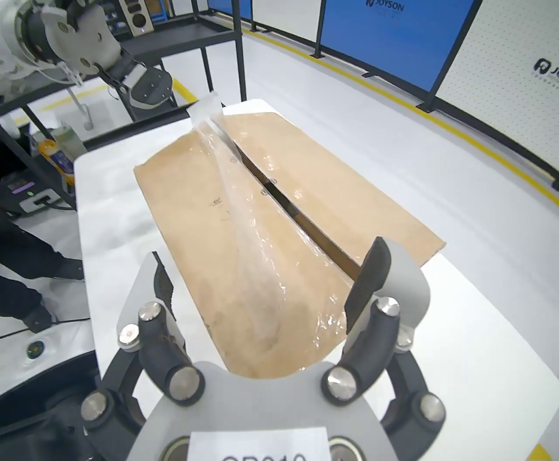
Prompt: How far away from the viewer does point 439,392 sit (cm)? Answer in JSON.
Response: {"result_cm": 27.0}

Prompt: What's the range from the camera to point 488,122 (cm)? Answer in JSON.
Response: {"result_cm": 155.3}

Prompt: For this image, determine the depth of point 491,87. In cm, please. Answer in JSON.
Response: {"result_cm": 142.8}

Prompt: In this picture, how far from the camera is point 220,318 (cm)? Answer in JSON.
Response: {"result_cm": 17.2}

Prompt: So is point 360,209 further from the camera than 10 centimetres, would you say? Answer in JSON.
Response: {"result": true}

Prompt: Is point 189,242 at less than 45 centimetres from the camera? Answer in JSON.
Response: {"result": true}

